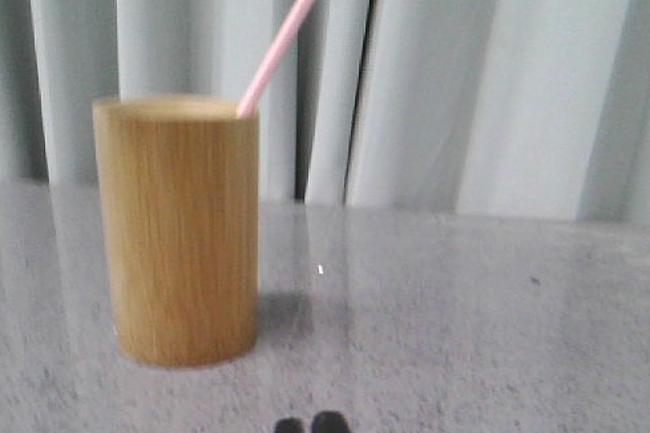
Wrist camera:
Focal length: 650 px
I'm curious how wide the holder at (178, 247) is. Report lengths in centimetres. Somewhere near 7.8cm.
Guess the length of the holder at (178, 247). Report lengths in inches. It's about 5.9in long.
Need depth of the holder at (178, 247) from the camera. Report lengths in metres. It's 0.320m away.
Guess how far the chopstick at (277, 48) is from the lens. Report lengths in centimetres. 33.5cm from the camera.
